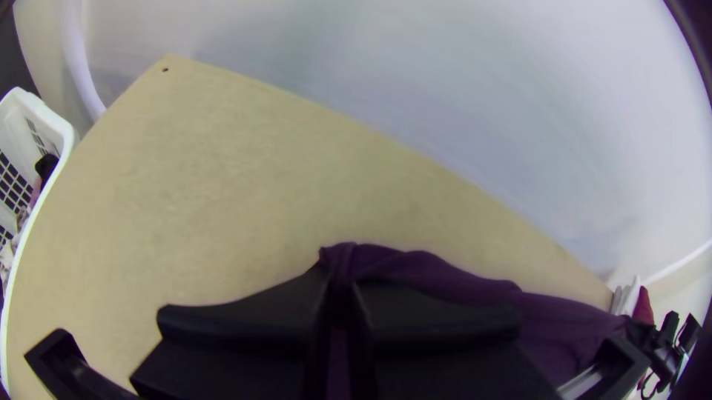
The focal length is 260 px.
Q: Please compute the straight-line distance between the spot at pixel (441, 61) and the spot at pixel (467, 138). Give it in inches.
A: 4.5 in
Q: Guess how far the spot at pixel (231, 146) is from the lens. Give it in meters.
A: 0.184 m
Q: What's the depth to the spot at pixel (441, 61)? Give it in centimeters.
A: 22.4 cm
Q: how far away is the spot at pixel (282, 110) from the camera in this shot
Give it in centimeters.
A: 21.3 cm
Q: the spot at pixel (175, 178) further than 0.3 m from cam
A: no
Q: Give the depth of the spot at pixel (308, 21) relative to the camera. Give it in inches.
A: 8.8 in
